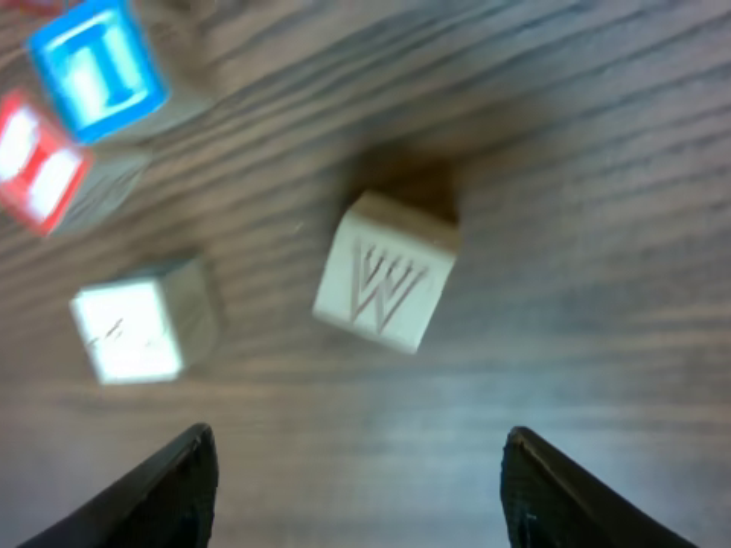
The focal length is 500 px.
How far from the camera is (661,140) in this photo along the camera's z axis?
0.427 feet

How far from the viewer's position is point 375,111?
142mm

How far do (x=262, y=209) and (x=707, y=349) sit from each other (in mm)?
141

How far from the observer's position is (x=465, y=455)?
175mm

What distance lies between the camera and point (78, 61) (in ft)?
0.404

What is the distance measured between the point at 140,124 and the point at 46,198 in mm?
37

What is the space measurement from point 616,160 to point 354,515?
6.18 inches

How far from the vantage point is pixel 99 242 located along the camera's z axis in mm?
177

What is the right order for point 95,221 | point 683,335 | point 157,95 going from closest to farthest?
point 157,95
point 683,335
point 95,221

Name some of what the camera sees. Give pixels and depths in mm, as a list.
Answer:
- blue block [104,69]: 122 mm
- red-framed block [34,163]: 136 mm
- white block [134,323]: 148 mm

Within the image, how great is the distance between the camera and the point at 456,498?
0.181 meters

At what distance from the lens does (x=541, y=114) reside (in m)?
0.134

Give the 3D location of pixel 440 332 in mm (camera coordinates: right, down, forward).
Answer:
(24, 19, 161)

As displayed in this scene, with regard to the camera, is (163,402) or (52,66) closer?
(52,66)

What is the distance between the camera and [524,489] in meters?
0.083

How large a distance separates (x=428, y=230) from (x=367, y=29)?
0.191 feet

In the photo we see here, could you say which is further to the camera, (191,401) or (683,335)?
(191,401)

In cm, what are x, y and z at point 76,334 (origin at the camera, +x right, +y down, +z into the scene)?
(-11.5, 2.4, 19.3)
